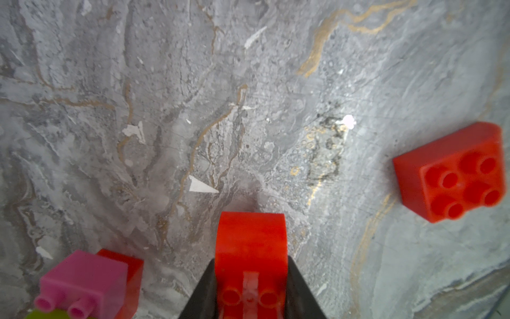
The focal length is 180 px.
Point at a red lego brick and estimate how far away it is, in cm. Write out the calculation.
Position in the image: (250, 260)
Edge pixels: (215, 265), (287, 265)
Span in pixels = 287 - 215 = 72 px
Physical span ≈ 3.2 cm
Depth = focal length · physical span / span in pixels = 180 · 3.2 / 72 = 8.0 cm
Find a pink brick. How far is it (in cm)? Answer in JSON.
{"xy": [84, 286], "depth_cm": 8.9}
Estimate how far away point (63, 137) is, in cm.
10.6
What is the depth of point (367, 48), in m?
0.089
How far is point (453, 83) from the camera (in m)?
0.091
